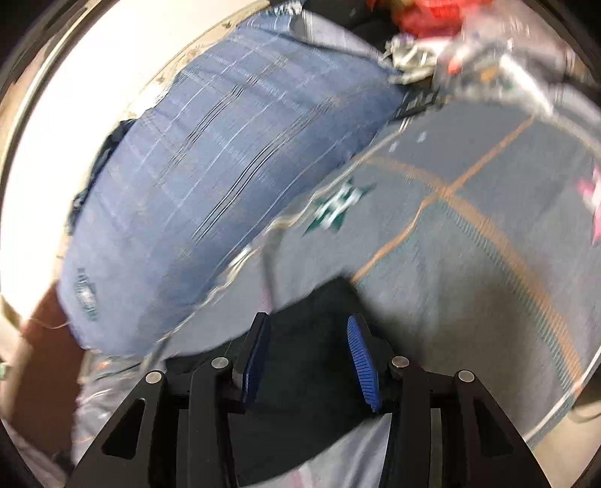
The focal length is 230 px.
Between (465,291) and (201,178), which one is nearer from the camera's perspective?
(465,291)

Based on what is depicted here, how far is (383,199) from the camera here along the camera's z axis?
0.801 feet

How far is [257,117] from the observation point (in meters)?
0.40

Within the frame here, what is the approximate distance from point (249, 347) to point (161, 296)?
1.740 ft

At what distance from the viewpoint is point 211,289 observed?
460 mm

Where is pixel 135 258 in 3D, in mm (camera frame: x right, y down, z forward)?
(-423, -2, 458)

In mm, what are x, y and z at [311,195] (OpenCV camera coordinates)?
(9, -111, 391)

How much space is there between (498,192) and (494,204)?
1.6cm

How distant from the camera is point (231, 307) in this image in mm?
330

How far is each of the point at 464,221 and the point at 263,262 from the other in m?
0.27

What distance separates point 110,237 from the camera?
43.9cm

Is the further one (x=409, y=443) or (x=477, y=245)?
(x=477, y=245)

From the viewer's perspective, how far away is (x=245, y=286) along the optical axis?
1.104ft

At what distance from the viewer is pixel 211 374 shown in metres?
0.07

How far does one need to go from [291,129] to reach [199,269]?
1.194 ft

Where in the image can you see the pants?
[316,300]

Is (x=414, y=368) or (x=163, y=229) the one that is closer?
(x=414, y=368)

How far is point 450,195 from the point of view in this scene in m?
0.18
